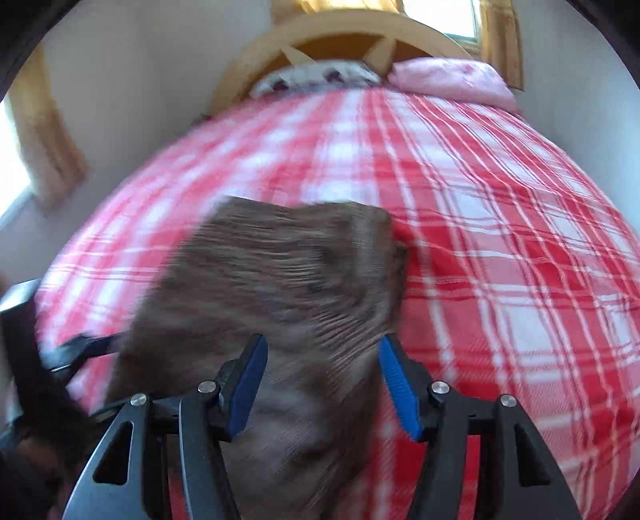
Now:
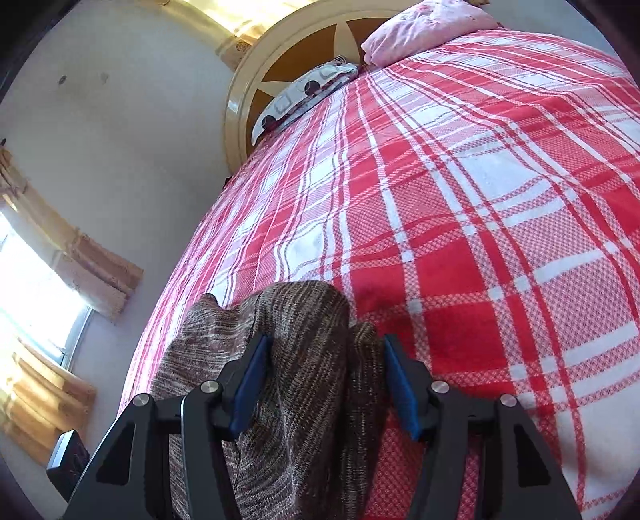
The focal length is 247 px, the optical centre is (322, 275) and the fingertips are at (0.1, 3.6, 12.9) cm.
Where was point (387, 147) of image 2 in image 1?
[405, 162]
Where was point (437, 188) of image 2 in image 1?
[436, 198]
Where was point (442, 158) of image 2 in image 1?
[442, 185]
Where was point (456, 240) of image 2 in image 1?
[443, 225]
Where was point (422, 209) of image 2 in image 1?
[426, 205]
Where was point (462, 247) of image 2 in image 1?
[446, 229]
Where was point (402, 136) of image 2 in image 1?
[415, 159]
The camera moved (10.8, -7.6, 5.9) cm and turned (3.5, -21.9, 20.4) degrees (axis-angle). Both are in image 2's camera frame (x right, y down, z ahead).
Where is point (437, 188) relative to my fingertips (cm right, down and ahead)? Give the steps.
In image 1: (436, 198)
Lens distortion: large, but it mostly cancels out here
Corrected for the turn = (436, 198) rotated by (-3.5, 21.9, -20.4) degrees = (529, 133)
Disparity in x = 529 − 437 = 92 px
Pixels from centre = 529 − 322 = 207 px
Depth = (focal length × move right − pixels from centre × move ahead) / disparity = (247 × 10.8 − 207 × 5.9) / 92 = (2667.6 − 1221.3) / 92 = 1446.3 / 92 = 15.7 cm
Right of the camera ≈ 8.3 cm
Down from the camera ≈ -6.4 cm
From the fingertips = (right, down, depth) − fingertips = (8.3, -6.4, 15.7) − (0.1, 3.6, 12.9) = (8.2, -10.0, 2.8) cm
Between the fingers? no
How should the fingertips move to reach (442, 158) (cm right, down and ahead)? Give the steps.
In image 1: (442, 185)
Lens distortion: large, but it mostly cancels out here
Corrected for the turn = (442, 185) rotated by (-3.5, 21.9, -20.4) degrees = (531, 114)
Disparity in x = 531 − 442 = 89 px
Pixels from centre = 531 − 322 = 209 px
Depth = (focal length × move right − pixels from centre × move ahead) / disparity = (247 × 10.8 − 209 × 5.9) / 89 = (2667.6 − 1233.1) / 89 = 1434.5 / 89 = 16.1 cm
Right of the camera ≈ 9.4 cm
Down from the camera ≈ -9.2 cm
From the fingertips = (right, down, depth) − fingertips = (9.4, -9.2, 16.1) − (0.1, 3.6, 12.9) = (9.3, -12.8, 3.2) cm
Between the fingers? no
